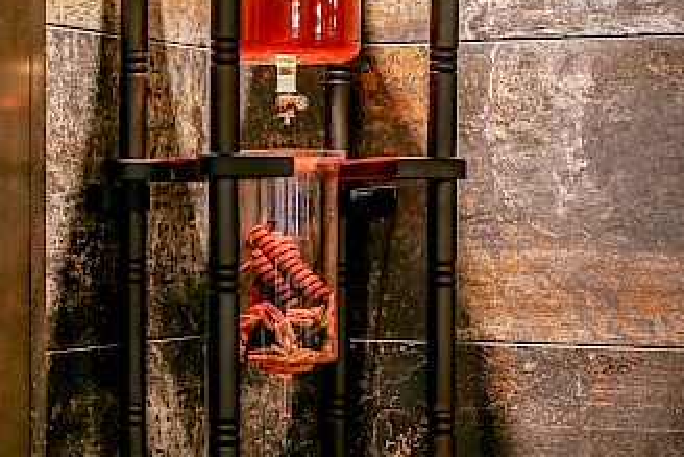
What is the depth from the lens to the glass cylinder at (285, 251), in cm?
214.8
